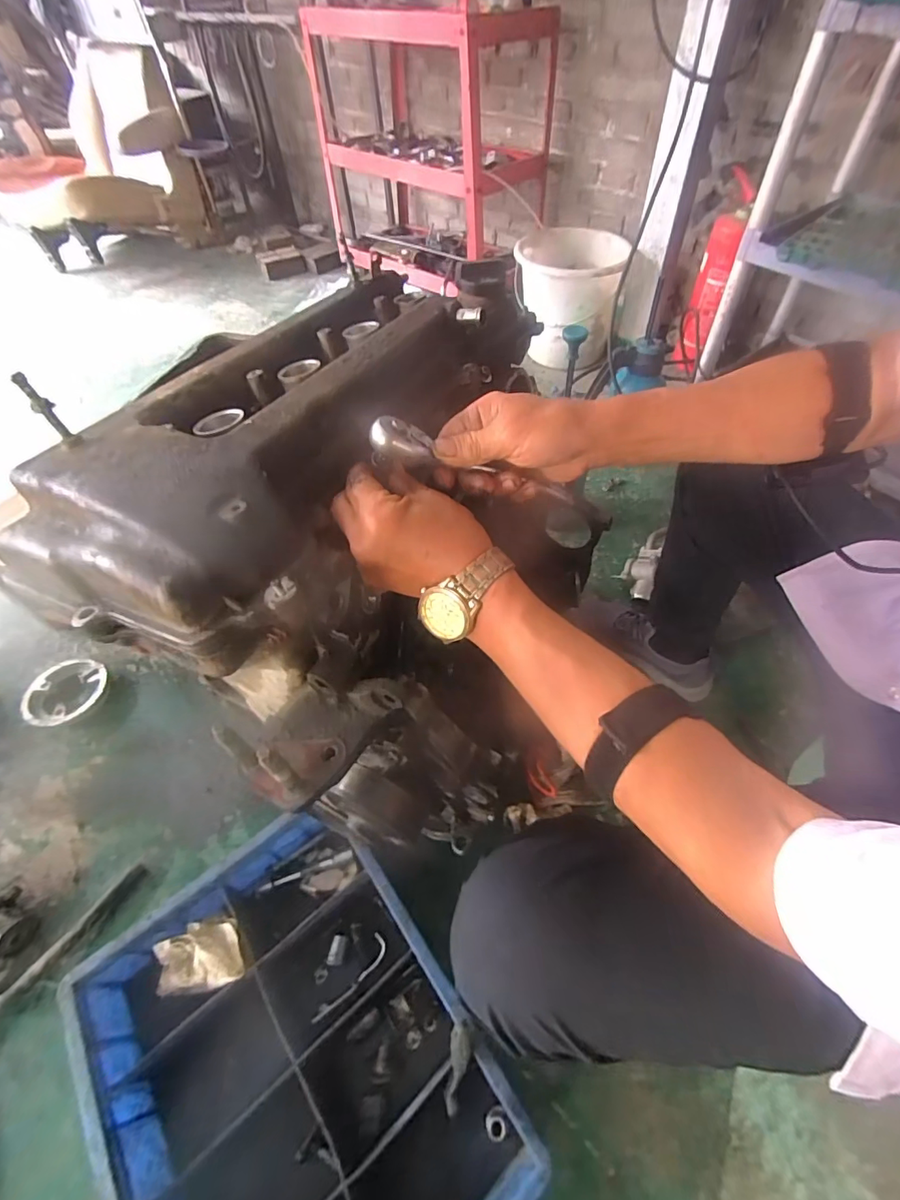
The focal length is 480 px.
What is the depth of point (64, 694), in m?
0.805
